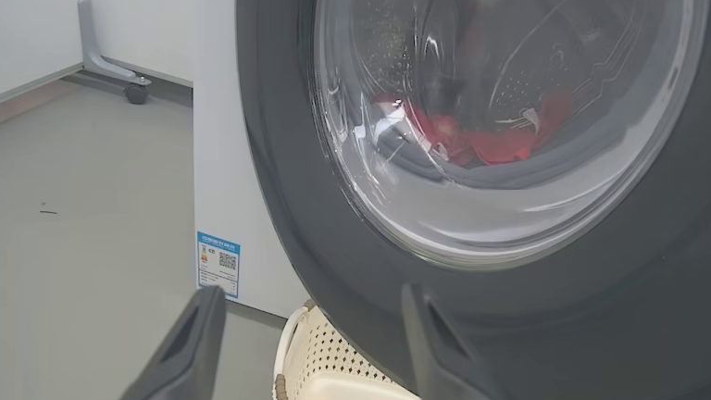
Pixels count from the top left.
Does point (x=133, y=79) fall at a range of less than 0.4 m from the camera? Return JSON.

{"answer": false}

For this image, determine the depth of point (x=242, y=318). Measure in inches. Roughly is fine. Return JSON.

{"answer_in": 21}

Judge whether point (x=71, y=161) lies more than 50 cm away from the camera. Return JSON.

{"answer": true}

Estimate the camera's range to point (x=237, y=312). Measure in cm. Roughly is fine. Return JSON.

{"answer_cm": 53}

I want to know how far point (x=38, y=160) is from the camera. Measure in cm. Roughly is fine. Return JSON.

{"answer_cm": 64}

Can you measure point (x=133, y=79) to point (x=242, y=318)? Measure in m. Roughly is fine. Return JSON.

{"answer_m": 0.56}

